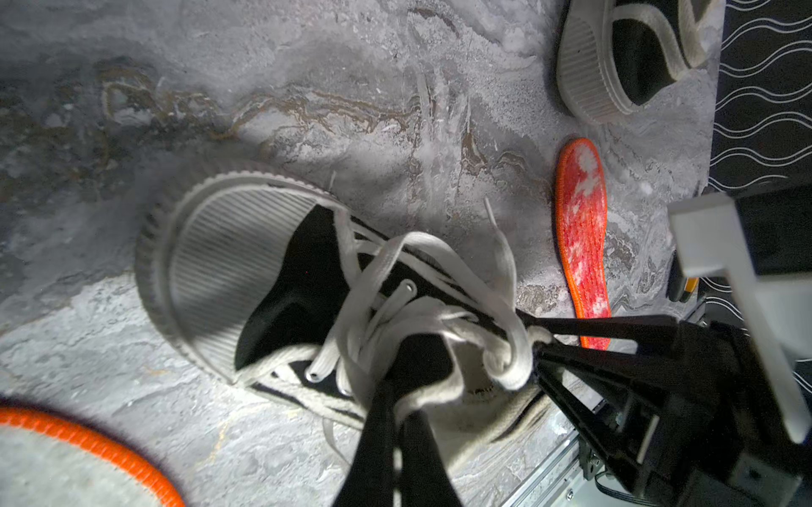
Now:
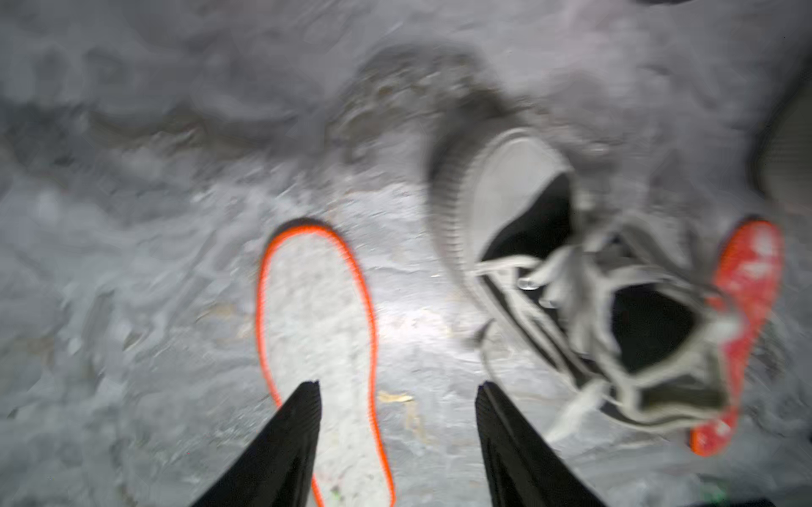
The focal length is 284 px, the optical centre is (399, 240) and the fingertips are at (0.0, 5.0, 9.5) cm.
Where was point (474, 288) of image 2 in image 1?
[261, 390]
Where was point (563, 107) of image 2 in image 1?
[317, 91]
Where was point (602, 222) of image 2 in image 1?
[375, 265]
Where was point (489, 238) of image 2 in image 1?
[241, 335]
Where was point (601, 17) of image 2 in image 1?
out of view
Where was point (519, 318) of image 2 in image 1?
[325, 414]
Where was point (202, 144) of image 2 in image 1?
out of view
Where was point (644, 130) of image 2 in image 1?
[435, 87]
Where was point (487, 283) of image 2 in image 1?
[265, 390]
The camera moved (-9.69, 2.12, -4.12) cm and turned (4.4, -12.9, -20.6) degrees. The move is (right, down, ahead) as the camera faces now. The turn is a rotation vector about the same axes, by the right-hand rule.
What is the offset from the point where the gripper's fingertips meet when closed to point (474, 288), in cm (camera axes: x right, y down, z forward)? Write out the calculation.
Match in image 1: (261, 390)
Lens distortion: small
Corrected for the turn = (261, 390) rotated by (-4.4, 12.9, 20.6) degrees = (285, 358)
Disparity in x = 285 - 474 = -189 px
Pixels from centre = 285 - 399 = -114 px
Depth = (focal length * move right - pixels from centre * move ahead) / disparity = (284 * (-9.69) - (-114) * (-4.12)) / (-189) = (-2751.96 - 469.68) / (-189) = -3221.64 / (-189) = 17.0 cm
Right of the camera: about 4.5 cm
Down from the camera: about 2.7 cm
Offset = (right, down, depth) - fingertips = (4.5, 2.7, 17.0) - (0.0, 5.0, 9.5) = (4.5, -2.3, 7.5) cm
Between the fingers? no
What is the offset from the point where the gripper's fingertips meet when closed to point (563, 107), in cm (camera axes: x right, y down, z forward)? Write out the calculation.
Match in image 1: (317, 91)
Lens distortion: small
Corrected for the turn = (317, 91) rotated by (-4.4, 12.9, 20.6) degrees = (434, 113)
Disparity in x = 434 - 563 = -129 px
Pixels from centre = 434 - 399 = 35 px
Depth = (focal length * move right - pixels from centre * move ahead) / disparity = (284 * (-9.69) - 35 * (-4.12)) / (-129) = (-2751.96 - (-144.2)) / (-129) = -2607.76 / (-129) = 20.2 cm
Right of the camera: about 11.7 cm
Down from the camera: about -8.9 cm
Offset = (right, down, depth) - fingertips = (11.7, -8.9, 20.2) - (0.0, 5.0, 9.5) = (11.7, -13.9, 10.7) cm
Between the fingers? no
